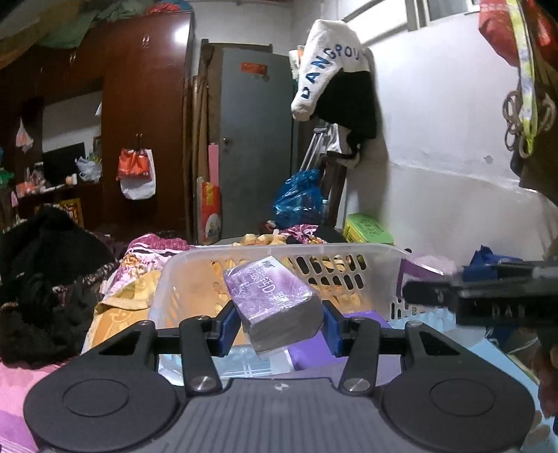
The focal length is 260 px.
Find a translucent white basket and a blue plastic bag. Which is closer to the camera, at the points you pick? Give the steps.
Translucent white basket: pixel (198, 271), depth ≈ 26.9 cm
Blue plastic bag: pixel (299, 203), depth ≈ 155.1 cm
Depths: 26.9 < 155.1
Closer: translucent white basket
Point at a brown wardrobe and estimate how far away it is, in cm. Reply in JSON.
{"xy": [138, 60], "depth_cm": 157.0}
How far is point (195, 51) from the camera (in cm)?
207.6
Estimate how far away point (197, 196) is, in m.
2.380
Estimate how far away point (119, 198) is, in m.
2.007
